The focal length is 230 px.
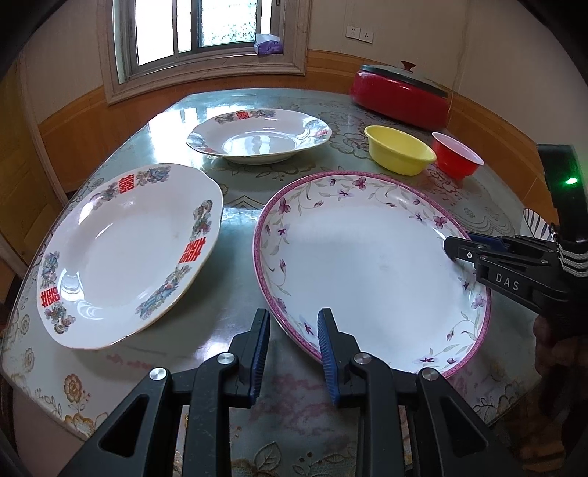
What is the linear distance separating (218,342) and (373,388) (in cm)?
10.9

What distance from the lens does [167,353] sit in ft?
0.419

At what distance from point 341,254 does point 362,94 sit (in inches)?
23.07

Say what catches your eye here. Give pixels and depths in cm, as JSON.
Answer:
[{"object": "pink-flowered plate", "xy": [367, 267], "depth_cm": 17.8}]

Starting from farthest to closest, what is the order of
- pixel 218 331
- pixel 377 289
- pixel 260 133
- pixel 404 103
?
1. pixel 404 103
2. pixel 260 133
3. pixel 377 289
4. pixel 218 331

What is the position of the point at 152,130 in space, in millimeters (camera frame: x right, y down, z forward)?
(-324, -289, 387)

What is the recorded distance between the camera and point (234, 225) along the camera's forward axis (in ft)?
0.674

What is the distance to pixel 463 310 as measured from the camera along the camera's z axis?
5.78 inches

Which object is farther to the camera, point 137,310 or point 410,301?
point 410,301

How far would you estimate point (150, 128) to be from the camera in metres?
0.401

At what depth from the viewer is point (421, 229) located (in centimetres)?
20.9

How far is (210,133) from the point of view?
28.8 cm

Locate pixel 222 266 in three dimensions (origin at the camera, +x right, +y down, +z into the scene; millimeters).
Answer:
(-56, 9, 176)

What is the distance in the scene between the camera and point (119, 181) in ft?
0.625

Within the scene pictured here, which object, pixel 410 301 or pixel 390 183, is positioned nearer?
pixel 410 301

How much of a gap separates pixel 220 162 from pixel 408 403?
31.7cm

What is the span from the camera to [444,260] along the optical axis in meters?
0.184

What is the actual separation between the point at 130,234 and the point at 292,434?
21.8 centimetres
